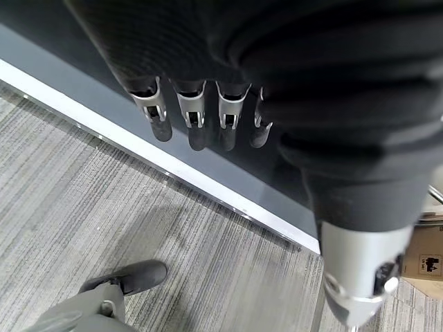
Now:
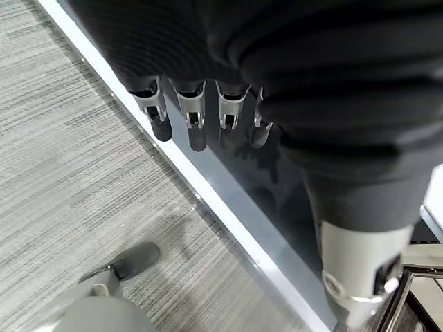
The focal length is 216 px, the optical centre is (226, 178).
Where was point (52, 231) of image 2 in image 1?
[25, 261]
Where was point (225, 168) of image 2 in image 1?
[181, 133]
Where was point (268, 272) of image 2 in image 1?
[256, 216]
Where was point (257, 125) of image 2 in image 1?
on the gripper
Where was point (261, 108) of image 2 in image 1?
on the gripper
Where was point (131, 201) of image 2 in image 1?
[97, 201]
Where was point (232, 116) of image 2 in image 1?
on the gripper
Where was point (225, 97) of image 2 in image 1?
on the gripper
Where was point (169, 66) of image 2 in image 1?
on the gripper
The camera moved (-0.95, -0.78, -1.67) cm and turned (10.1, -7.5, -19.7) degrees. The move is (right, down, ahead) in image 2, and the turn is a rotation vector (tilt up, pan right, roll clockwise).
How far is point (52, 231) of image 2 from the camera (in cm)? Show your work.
Match in image 1: (25, 261)
Lens distortion: small
Without the rotation = (25, 261) rotated by (-10.1, 7.5, 19.7) degrees = (43, 229)
Disparity in x = 43 - 52 = -9 px, too small to triangulate
Depth ~ 46.8 cm
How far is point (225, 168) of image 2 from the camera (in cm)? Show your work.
Match in image 1: (181, 133)
Lens distortion: small
Without the rotation = (181, 133) rotated by (-10.1, 7.5, 19.7) degrees = (221, 164)
Disparity in x = 221 - 225 = -4 px, too small to triangulate
Depth ~ 46.8 cm
